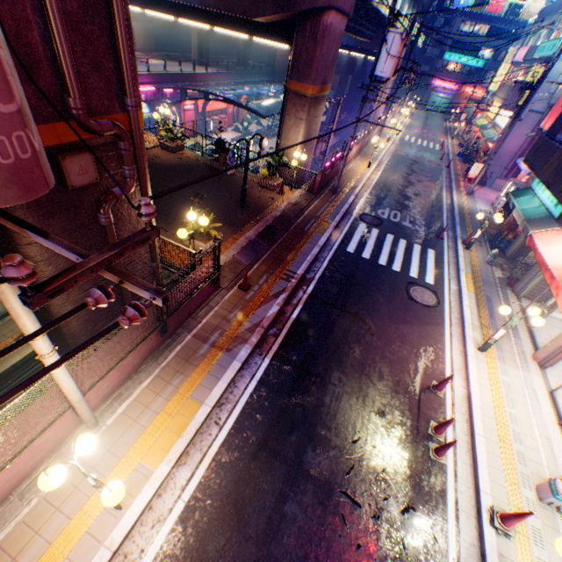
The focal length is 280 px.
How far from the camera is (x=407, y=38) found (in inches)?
458

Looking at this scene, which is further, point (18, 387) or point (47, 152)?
point (47, 152)

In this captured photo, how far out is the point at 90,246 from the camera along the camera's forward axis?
6.10 metres

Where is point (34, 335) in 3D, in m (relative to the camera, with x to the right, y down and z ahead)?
(-1.43, 0.31, 1.63)

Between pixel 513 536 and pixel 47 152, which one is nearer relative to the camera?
pixel 47 152

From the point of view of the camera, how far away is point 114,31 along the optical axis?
15.7ft

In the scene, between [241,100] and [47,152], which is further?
[241,100]

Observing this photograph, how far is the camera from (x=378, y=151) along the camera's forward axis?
2695cm

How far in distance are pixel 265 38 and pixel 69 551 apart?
19.6 meters

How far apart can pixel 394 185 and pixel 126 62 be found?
20088 millimetres

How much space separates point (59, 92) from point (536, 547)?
12148mm

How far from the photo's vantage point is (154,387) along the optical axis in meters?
6.75

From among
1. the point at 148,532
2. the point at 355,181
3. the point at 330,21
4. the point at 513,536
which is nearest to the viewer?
the point at 148,532

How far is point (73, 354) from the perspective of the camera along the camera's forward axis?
1.63 metres

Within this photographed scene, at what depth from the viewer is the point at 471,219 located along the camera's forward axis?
18344mm

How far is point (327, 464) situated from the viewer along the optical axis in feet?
20.9

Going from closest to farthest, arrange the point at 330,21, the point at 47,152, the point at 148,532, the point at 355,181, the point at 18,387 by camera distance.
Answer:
the point at 18,387 < the point at 47,152 < the point at 148,532 < the point at 330,21 < the point at 355,181

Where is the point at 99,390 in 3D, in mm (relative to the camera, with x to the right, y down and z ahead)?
(-3859, 2327, 5980)

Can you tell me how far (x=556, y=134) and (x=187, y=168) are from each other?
17499mm

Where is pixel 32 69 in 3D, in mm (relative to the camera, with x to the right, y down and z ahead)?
(-3552, -3024, 4023)

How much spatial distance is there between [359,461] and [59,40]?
942cm

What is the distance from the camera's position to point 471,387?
838 centimetres

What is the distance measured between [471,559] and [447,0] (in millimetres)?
87029
